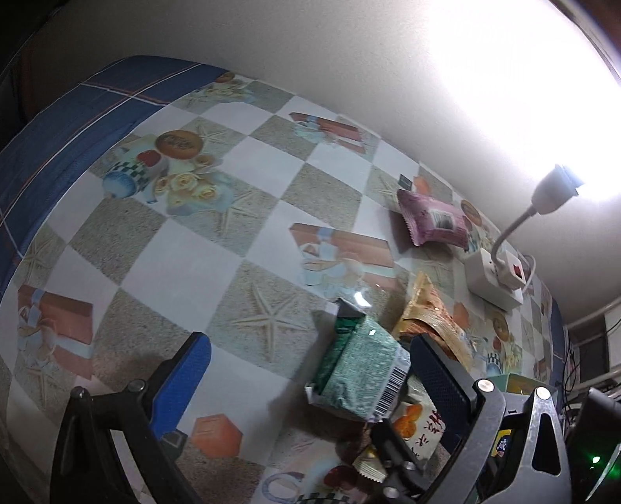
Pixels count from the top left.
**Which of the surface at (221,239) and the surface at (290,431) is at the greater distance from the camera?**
the surface at (221,239)

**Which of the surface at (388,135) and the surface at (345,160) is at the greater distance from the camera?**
the surface at (388,135)

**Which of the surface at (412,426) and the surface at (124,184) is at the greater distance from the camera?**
the surface at (124,184)

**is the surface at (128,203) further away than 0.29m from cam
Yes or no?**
no

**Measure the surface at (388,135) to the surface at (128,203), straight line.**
roughly 0.333m

